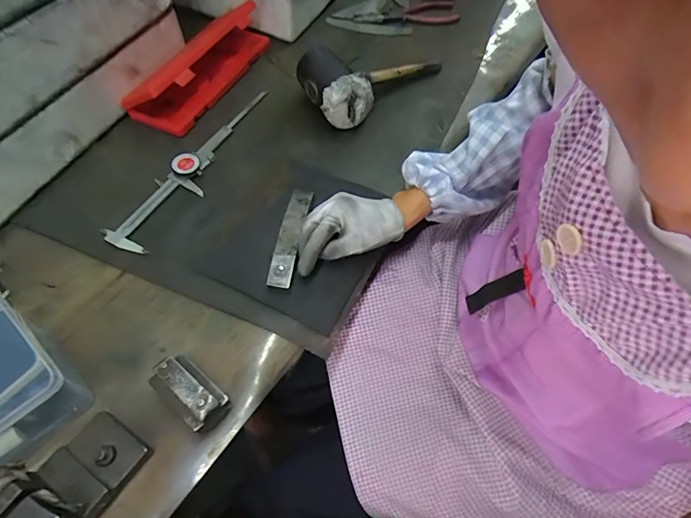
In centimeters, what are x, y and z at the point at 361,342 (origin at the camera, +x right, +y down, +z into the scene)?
(2.1, 11.0, 55.4)

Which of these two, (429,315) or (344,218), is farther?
(429,315)

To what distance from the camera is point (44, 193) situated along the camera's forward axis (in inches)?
21.59

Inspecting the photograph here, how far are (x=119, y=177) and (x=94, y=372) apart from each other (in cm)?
30.8

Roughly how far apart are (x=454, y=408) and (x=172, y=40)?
711 mm

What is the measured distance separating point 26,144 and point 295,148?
1.081ft

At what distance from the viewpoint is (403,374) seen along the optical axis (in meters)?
0.540

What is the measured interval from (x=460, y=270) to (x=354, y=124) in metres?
0.268

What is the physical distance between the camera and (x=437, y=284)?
21.68 inches

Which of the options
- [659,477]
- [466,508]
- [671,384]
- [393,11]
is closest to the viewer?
[671,384]

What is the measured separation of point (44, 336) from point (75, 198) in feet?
0.718

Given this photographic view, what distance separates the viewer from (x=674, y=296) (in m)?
0.216

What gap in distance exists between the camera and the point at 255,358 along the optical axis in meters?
0.452

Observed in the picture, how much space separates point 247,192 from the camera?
0.558m

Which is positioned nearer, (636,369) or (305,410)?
(636,369)

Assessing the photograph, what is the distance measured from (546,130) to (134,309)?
0.448 metres

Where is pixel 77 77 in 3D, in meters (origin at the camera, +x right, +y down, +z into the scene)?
(-0.347, -0.235, 0.544)

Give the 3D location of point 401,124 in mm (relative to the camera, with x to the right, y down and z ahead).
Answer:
(90, -218, 680)

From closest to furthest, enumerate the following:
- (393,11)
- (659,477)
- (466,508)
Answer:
(659,477)
(466,508)
(393,11)

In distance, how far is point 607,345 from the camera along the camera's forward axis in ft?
0.894

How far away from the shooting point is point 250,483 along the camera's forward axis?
0.679 meters

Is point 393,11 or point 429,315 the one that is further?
point 393,11

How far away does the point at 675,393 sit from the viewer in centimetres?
23.5
